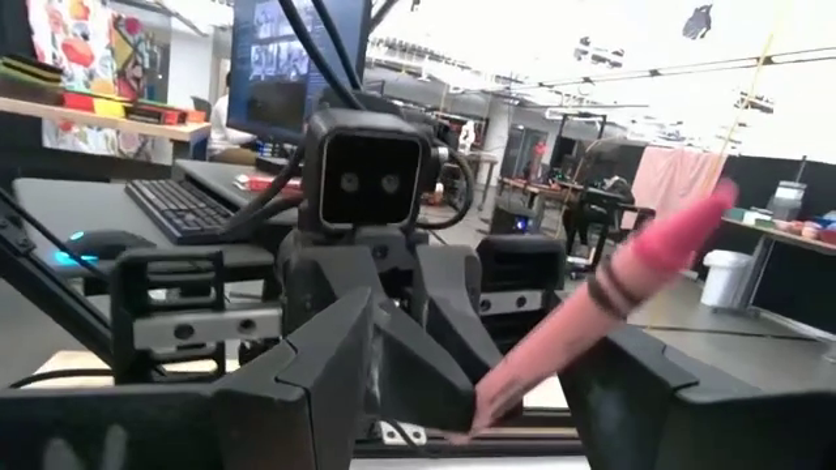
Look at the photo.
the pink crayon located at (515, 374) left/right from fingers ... Right: 1 centimetre
